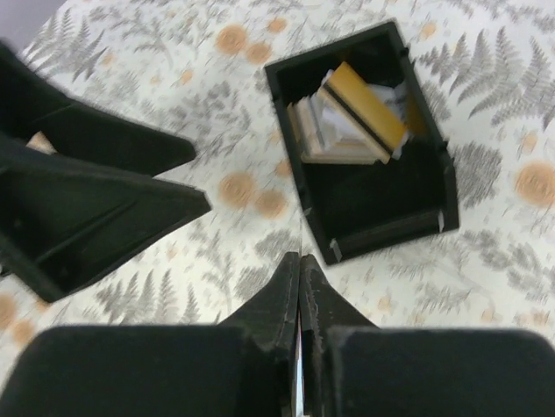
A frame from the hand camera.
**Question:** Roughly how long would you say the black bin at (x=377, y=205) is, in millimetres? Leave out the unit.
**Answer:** 178

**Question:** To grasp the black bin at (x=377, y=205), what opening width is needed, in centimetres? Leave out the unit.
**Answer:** 11.6

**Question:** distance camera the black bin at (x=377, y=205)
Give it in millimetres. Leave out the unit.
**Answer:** 362

